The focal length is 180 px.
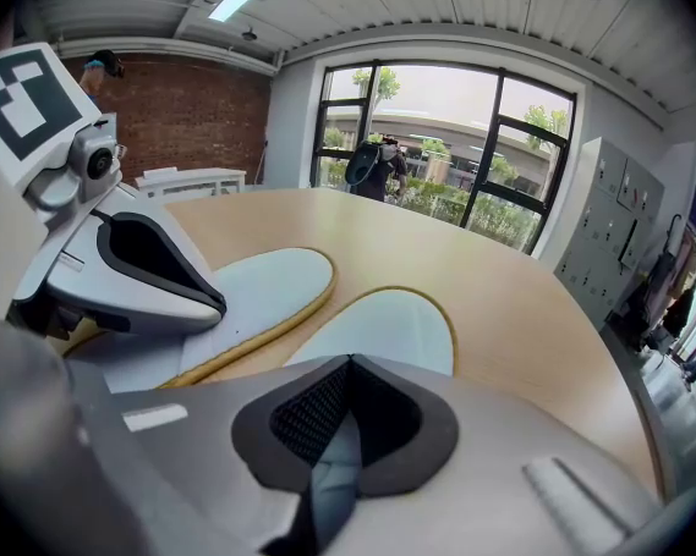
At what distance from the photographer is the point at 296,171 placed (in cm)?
275.5

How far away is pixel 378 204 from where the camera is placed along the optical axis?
0.658 metres

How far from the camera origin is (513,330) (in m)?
0.167

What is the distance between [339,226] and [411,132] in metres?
2.482

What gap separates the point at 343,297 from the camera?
7.12 inches

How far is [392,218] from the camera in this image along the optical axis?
1.658 feet

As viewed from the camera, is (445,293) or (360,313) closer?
(360,313)

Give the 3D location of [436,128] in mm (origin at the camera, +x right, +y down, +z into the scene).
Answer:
(1087, -1833, 1717)

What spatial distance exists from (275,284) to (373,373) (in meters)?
0.125

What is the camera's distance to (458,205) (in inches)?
77.98

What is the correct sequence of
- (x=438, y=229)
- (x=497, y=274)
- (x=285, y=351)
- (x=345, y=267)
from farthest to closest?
(x=438, y=229), (x=497, y=274), (x=345, y=267), (x=285, y=351)

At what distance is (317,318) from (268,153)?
12.876ft

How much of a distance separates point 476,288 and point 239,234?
1.217 ft

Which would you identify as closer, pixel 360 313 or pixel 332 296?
pixel 360 313

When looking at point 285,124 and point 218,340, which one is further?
point 285,124

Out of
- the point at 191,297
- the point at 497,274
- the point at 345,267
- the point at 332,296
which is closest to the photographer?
the point at 191,297

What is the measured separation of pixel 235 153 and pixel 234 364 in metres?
3.765

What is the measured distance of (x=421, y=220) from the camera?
553 millimetres

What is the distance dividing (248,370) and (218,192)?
2036mm

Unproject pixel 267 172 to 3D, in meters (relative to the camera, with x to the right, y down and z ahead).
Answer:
(-1.597, -2.031, 3.108)

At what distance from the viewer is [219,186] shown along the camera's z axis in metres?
1.465

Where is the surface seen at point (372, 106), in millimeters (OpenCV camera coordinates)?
(323, -2340, 1909)

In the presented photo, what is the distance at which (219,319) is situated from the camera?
0.114 metres
